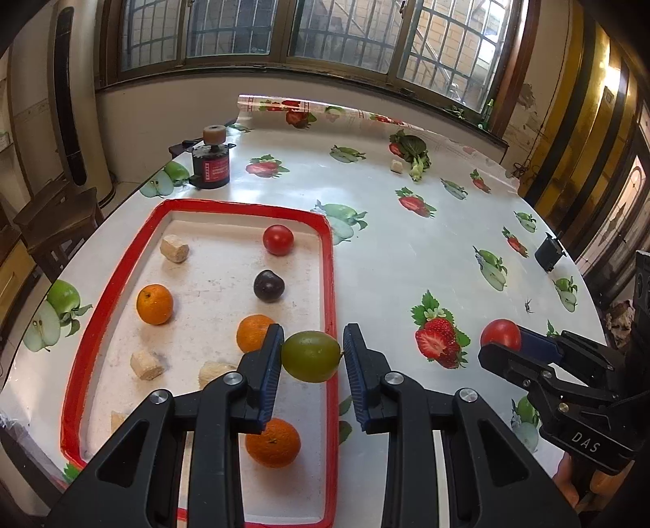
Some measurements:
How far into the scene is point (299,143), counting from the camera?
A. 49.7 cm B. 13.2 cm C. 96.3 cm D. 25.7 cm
A
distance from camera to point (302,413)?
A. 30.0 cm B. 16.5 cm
B
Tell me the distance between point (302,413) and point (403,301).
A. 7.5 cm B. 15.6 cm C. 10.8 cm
B
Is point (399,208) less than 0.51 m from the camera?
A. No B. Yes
B
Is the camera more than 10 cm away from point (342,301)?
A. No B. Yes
B
